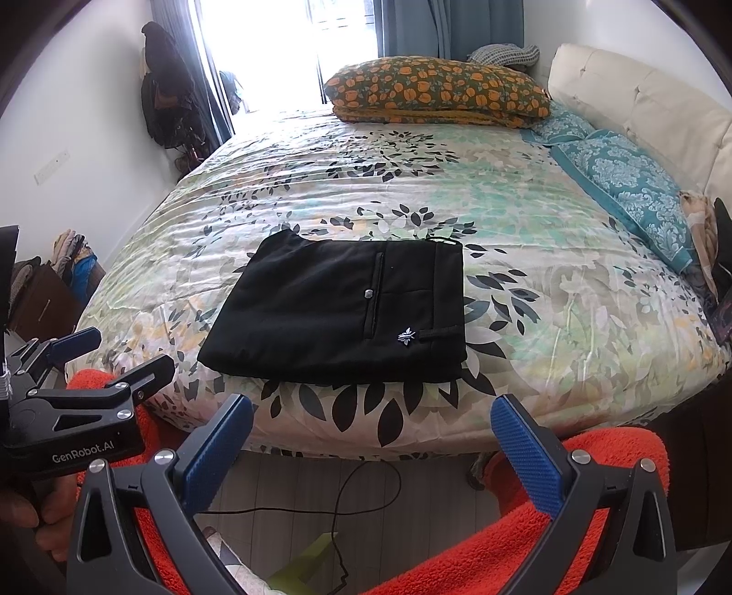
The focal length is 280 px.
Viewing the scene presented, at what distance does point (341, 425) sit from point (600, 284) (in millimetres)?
483

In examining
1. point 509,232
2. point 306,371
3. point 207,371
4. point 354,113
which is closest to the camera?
point 306,371

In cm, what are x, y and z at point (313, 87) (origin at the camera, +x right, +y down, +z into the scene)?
(-66.4, -265.7, 245.1)

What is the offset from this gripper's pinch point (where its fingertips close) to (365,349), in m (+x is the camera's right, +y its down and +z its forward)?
(-0.006, -0.001, 0.166)

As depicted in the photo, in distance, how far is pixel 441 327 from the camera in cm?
28.8

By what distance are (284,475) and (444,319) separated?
0.646 meters

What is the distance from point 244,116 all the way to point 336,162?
334.8cm

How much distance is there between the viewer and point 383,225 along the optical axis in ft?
1.711

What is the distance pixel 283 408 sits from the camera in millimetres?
318

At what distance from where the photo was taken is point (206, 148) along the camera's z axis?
206.8cm

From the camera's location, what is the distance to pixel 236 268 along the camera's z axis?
0.474 metres

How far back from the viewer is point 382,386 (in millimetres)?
321

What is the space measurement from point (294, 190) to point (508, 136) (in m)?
0.874

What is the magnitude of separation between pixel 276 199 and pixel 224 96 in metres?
2.805

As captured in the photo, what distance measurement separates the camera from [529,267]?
0.417 m

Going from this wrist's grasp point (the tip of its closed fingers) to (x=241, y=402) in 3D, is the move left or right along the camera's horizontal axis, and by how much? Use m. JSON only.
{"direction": "left", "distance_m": 0.058}

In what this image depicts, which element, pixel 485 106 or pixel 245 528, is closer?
pixel 245 528

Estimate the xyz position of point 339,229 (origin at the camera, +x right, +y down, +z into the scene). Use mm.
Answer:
(-59, -165, 524)

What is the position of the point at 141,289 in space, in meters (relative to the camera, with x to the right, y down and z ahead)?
(-0.528, -0.058, 0.491)

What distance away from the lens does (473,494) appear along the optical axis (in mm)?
582

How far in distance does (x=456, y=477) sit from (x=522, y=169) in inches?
34.86

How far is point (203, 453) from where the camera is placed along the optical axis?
0.075 m

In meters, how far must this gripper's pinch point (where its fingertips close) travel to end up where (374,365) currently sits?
0.157

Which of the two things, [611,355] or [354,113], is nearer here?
[611,355]

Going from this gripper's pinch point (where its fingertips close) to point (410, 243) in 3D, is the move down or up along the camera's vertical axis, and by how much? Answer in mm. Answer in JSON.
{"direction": "up", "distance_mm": 132}

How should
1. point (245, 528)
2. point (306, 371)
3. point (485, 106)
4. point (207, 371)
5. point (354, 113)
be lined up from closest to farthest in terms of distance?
point (306, 371) → point (207, 371) → point (245, 528) → point (485, 106) → point (354, 113)

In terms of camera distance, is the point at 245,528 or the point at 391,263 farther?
the point at 245,528
